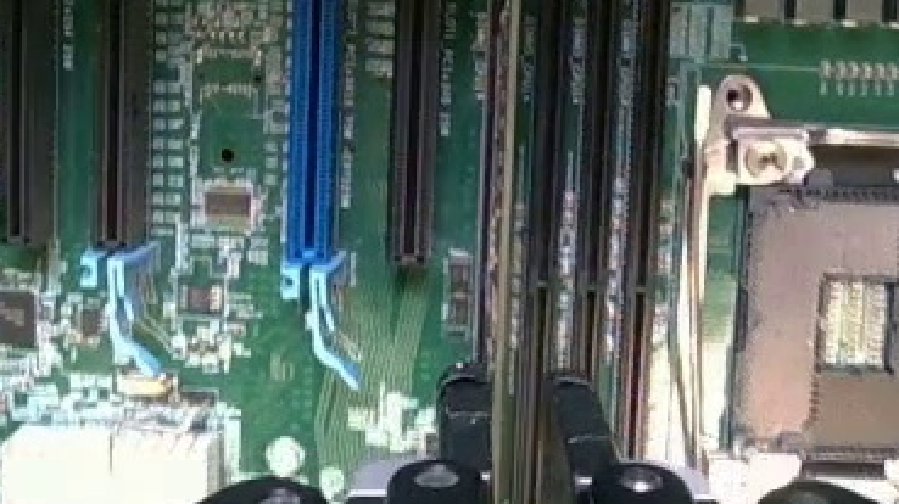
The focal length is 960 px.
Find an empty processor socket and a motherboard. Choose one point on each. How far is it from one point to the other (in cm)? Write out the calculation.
Empty processor socket: pixel (863, 317), depth ≈ 20.2 cm
Motherboard: pixel (218, 132), depth ≈ 20.4 cm
Offset in the image plane ≈ 14.2 cm
Depth offset = 20.4 - 20.2 = 0.2 cm
Distance = √(offset in the image plane² + depth offset²) = √(14.2² + 0.2²) = 14.2 cm
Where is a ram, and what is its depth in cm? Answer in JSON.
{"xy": [510, 232], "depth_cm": 20.0}
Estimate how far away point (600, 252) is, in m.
0.20
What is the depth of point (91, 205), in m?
0.20
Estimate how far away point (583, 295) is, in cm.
20.2
